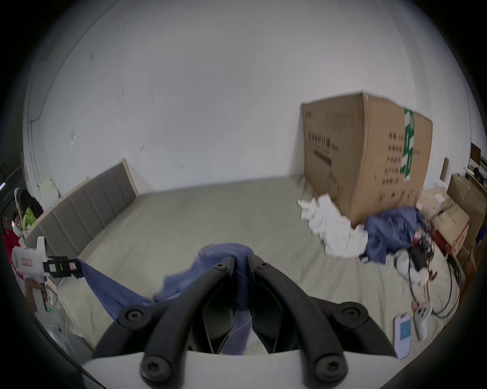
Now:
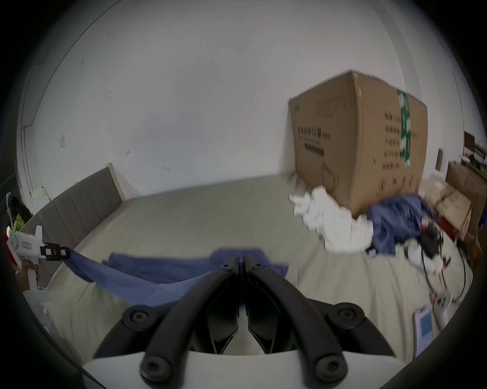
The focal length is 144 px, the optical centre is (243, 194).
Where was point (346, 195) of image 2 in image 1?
[348, 205]
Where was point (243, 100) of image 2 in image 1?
[256, 103]
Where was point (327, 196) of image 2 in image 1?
[331, 204]
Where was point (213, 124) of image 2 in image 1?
[226, 126]
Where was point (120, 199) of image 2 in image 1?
[134, 194]
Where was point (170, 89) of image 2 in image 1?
[183, 89]
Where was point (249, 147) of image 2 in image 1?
[261, 149]
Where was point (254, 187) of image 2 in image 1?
[265, 188]
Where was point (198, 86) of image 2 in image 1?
[212, 88]
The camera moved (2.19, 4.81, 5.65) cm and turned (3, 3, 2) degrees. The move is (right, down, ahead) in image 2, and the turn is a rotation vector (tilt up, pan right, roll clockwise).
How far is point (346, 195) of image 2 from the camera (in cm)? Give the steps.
Match in image 1: (348, 205)
Lens distortion: too large to triangulate
Depth by eye ≈ 39.5 cm
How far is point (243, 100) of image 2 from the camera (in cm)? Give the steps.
Match in image 1: (256, 103)
Lens distortion: too large to triangulate
Depth by eye ≈ 76.4 cm
